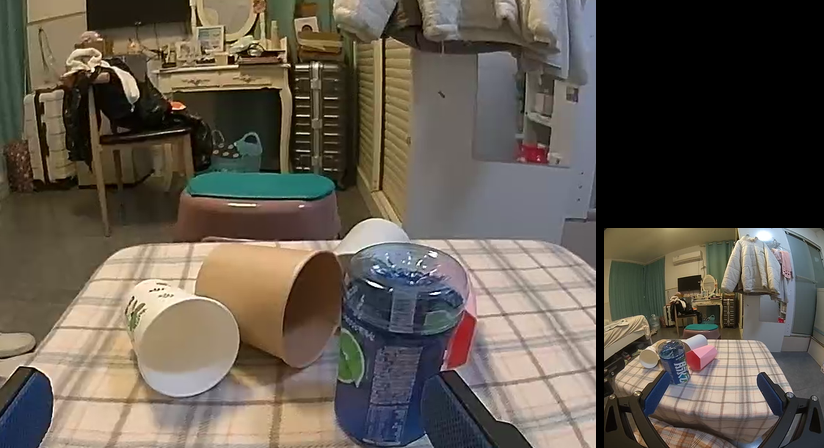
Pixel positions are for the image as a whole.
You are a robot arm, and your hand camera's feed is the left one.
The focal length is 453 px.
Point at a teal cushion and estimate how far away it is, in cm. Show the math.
Pixel: (260, 185)
Endpoints: (187, 185), (334, 187)
Size in pixels = sqrt((334 - 187)**2 + (187 - 185)**2) = 147 px
Actual size ~ 31.1 cm
Depth = focal length * actual size / size in pixels = 453 * 31.1 / 147 = 95.8 cm
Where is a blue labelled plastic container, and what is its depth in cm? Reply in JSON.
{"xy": [400, 344], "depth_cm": 21.3}
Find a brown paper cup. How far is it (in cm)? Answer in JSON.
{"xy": [275, 307], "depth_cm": 29.1}
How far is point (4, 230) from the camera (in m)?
2.14
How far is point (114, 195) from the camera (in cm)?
255.9
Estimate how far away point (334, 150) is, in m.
2.43
